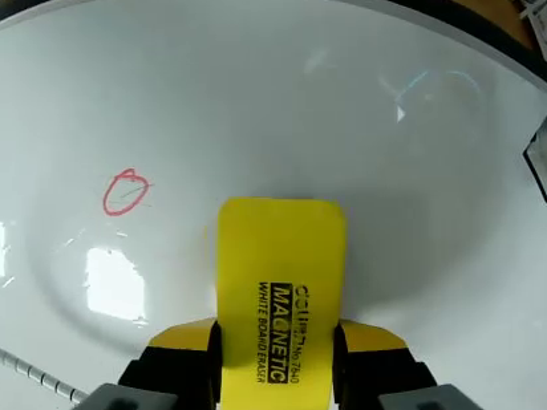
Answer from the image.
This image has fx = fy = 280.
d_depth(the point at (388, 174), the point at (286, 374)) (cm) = 5.0
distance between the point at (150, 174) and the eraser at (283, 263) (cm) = 8.9
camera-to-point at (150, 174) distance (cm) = 13.7
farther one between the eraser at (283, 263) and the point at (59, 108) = point at (59, 108)
